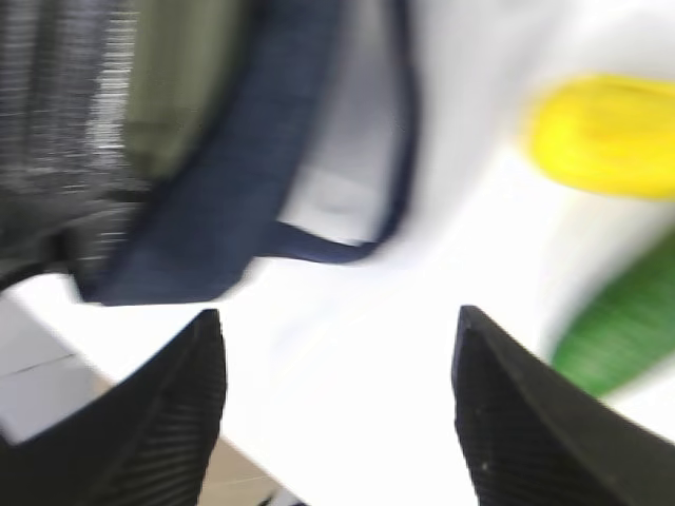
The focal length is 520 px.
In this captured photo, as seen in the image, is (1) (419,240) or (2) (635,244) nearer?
(2) (635,244)

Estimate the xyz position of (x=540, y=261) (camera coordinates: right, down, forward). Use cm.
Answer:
(9.8, 1.4, 25.4)

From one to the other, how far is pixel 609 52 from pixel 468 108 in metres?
0.074

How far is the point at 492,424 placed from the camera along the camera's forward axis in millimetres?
96

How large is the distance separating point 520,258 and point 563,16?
119 millimetres

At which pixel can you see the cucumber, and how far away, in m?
(622,317), 0.218 m

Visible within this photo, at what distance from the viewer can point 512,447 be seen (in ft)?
0.282

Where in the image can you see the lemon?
(606, 131)

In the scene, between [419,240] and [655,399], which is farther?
[419,240]

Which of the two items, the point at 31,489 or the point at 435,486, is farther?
the point at 435,486

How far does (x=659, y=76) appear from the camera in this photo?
0.217 meters

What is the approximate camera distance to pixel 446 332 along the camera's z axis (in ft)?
0.964

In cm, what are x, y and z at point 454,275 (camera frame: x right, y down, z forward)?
(6.5, 2.4, 29.2)

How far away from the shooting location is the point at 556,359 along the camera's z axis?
24.1cm

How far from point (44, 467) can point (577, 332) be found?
0.222 metres

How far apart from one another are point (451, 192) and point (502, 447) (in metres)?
0.217

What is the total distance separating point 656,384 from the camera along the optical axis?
21.4 centimetres

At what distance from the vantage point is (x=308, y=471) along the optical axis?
1.245 feet

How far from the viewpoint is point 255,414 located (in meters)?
0.434
